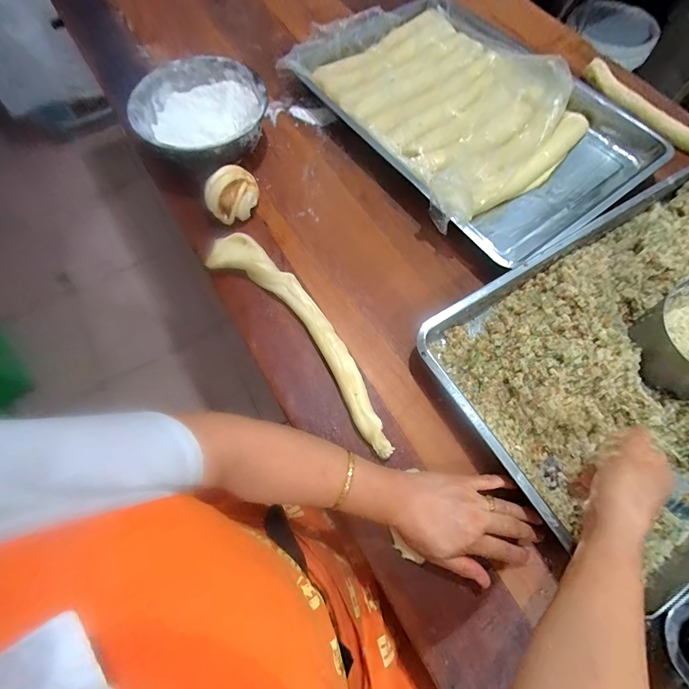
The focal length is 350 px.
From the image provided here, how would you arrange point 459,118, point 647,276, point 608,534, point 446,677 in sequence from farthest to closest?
1. point 459,118
2. point 647,276
3. point 446,677
4. point 608,534

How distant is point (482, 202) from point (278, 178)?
365mm

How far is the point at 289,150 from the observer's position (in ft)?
2.230

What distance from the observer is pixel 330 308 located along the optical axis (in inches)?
21.26

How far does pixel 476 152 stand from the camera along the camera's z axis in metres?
0.606

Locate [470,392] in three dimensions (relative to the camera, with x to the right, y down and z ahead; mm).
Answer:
(169, 64, 472)

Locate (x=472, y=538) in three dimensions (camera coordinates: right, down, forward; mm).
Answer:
(139, 210, 383)

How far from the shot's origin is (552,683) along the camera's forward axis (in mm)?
270

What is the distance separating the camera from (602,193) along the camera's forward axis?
0.596 metres

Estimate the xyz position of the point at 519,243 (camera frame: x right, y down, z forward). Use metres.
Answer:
(0.288, -0.165, 0.580)

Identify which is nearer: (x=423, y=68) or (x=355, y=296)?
(x=355, y=296)

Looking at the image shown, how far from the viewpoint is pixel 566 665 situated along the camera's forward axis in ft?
0.902

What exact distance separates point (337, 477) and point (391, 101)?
68.4 centimetres

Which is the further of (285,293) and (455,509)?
(285,293)

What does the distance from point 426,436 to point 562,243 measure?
34.2cm

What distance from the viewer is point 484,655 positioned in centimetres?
37.8

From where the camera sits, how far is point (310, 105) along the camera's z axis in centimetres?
72.6

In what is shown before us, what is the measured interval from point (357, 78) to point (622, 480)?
802mm

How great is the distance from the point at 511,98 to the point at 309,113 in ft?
1.258

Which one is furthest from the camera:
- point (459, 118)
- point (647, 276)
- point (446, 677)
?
point (459, 118)

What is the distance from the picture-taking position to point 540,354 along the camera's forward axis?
45.6 centimetres

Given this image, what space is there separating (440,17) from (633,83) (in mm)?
432

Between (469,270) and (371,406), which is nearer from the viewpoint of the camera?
(371,406)
